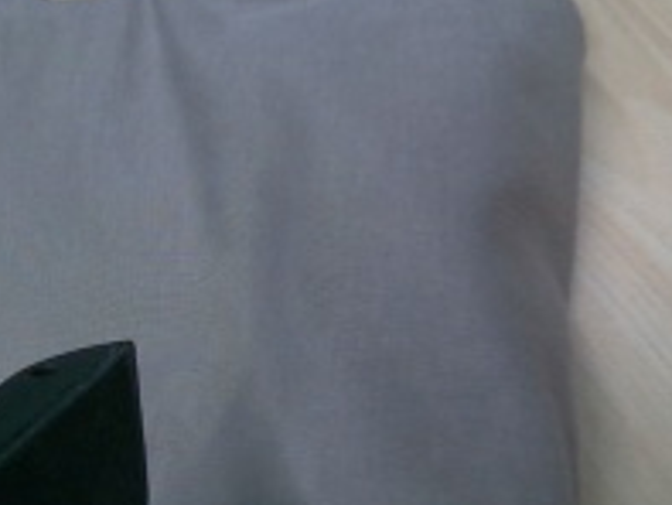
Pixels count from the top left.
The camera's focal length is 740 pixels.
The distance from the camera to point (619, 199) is 17.4 cm.
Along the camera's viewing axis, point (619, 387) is 15.0 cm out.
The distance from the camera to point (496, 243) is 12.8 cm.
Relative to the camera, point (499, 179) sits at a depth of 13.5 cm.
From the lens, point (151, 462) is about 13.0 cm away.
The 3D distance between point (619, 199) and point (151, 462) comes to 12.0 cm.
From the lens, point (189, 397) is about 13.4 cm away.
